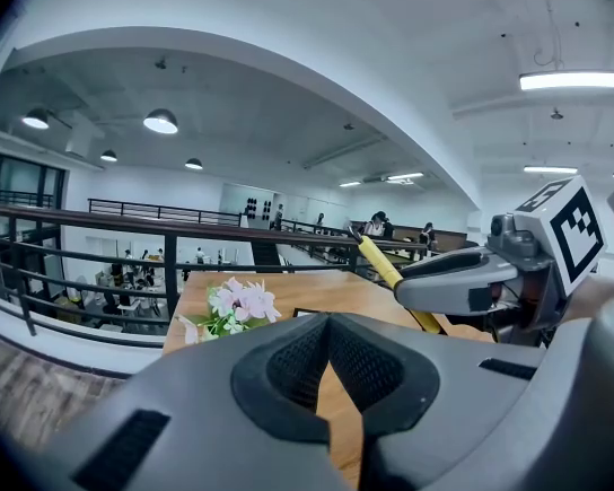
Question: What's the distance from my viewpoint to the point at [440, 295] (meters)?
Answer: I'd say 0.107 m.

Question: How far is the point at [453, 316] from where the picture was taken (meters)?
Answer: That's 0.118 m.

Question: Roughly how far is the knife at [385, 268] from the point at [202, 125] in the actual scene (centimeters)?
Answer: Just about 554.2 cm.

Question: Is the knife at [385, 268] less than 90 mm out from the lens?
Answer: no

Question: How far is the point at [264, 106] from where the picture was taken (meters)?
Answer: Roughly 2.964 m from the viewpoint.

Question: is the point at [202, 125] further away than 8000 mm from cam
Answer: no

